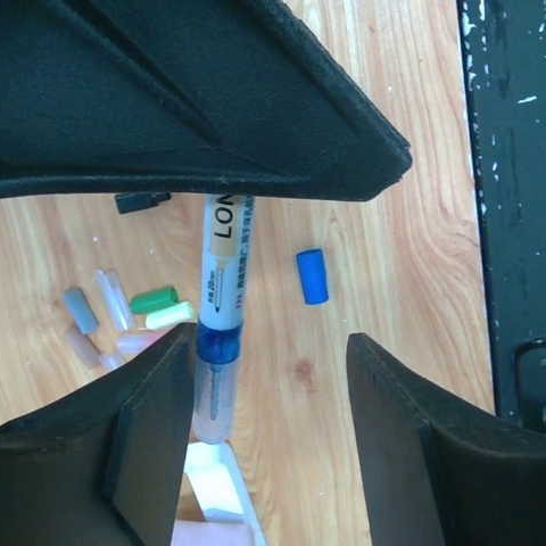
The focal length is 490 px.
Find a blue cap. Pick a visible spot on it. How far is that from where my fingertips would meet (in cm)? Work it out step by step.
Where the fingertips would meet: pixel (271, 339), depth ≈ 14.9 cm
Blue cap: pixel (309, 258), depth ≈ 28.8 cm
Forward = object depth - fingertip depth = 28.8 - 14.9 = 13.9 cm
Right of the fingertips ≈ 2.2 cm
Down from the fingertips ≈ -3.0 cm
Distance = √(forward² + right² + down²) = √(13.9² + 2.2² + (-3.0)²) = 14.4 cm
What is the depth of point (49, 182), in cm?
9.0
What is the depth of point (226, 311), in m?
0.117
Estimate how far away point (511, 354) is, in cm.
29.4
